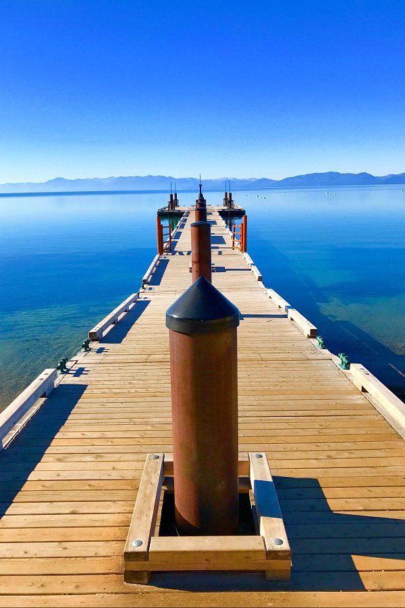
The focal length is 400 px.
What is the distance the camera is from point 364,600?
2928 mm

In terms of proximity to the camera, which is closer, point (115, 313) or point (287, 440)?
point (287, 440)

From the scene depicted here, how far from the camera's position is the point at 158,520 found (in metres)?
3.71

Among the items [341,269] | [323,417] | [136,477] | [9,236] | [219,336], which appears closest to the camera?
[219,336]

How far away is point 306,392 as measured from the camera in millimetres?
6316

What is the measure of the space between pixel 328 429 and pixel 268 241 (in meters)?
52.0

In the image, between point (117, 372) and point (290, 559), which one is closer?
point (290, 559)

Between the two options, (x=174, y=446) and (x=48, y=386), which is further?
(x=48, y=386)

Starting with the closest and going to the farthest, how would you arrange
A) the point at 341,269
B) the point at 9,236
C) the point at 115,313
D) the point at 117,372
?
the point at 117,372 → the point at 115,313 → the point at 341,269 → the point at 9,236

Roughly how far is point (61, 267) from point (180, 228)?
13.3 meters

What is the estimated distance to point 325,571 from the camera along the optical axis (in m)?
3.16

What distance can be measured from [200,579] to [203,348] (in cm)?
179

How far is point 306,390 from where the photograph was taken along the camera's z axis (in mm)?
6410

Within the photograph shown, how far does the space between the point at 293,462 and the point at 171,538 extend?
2.02m

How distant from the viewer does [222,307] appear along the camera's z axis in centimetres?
289

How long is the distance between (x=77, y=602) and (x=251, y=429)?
9.52ft

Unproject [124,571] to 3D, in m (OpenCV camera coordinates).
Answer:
(-0.60, 2.05, 3.07)

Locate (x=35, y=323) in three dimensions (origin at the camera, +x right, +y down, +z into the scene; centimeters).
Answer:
(-905, 108, 2166)

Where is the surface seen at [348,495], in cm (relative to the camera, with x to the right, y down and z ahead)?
(146, 191, 399)

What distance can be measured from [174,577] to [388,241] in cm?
5441

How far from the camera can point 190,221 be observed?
122 feet

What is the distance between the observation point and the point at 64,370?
722cm

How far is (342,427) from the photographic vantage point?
5.27 metres
